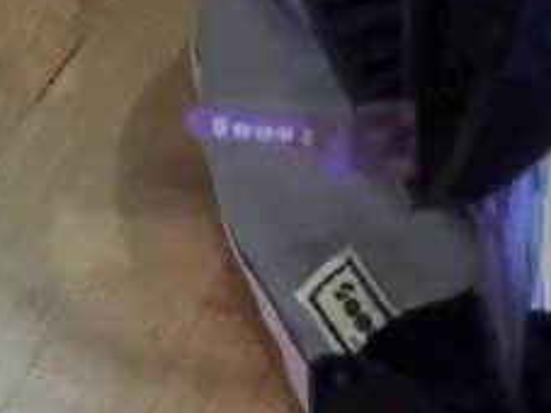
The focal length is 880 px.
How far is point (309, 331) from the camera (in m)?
0.217
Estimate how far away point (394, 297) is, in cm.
21.1
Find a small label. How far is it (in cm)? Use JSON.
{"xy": [350, 309], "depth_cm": 21.3}
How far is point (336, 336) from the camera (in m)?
0.215
